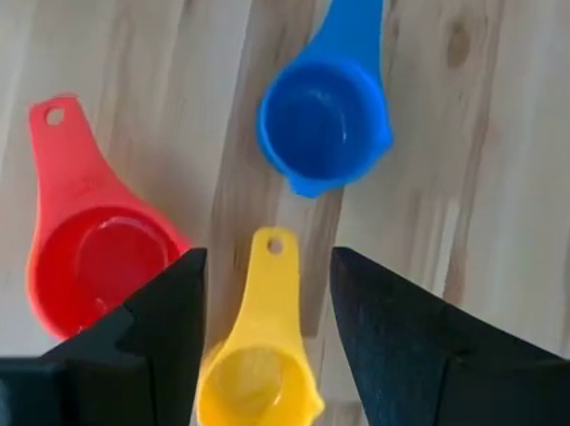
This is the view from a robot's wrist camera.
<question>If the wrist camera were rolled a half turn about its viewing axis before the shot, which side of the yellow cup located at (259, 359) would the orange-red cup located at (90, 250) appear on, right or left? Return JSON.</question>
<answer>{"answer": "right"}</answer>
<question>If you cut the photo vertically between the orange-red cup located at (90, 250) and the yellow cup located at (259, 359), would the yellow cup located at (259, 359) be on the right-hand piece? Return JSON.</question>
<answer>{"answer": "yes"}</answer>
